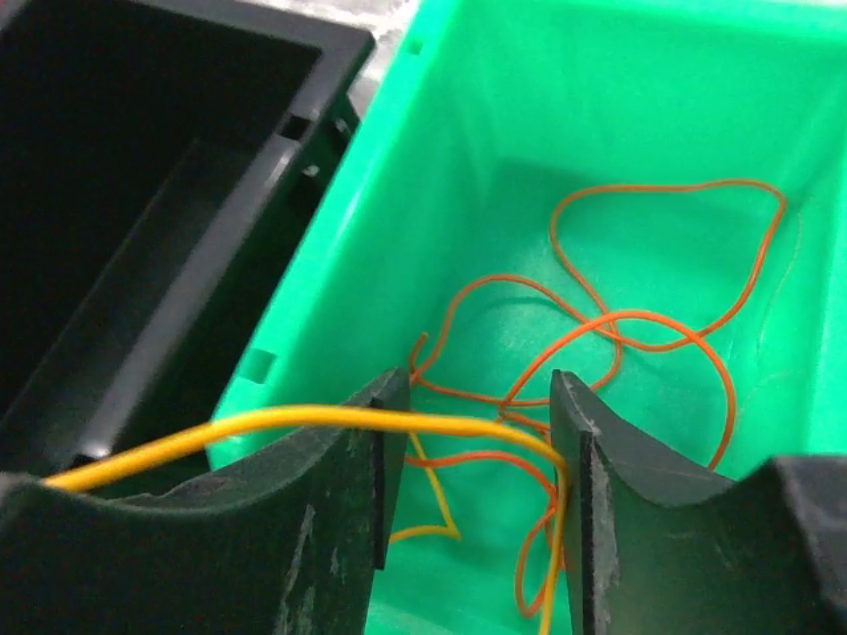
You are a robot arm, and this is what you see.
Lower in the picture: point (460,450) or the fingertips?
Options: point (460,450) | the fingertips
point (460,450)
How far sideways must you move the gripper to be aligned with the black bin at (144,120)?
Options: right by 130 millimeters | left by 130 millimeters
left by 130 millimeters
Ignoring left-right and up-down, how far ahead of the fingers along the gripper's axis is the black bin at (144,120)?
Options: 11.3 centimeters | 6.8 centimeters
11.3 centimeters
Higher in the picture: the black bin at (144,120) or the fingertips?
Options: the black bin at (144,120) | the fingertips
the black bin at (144,120)
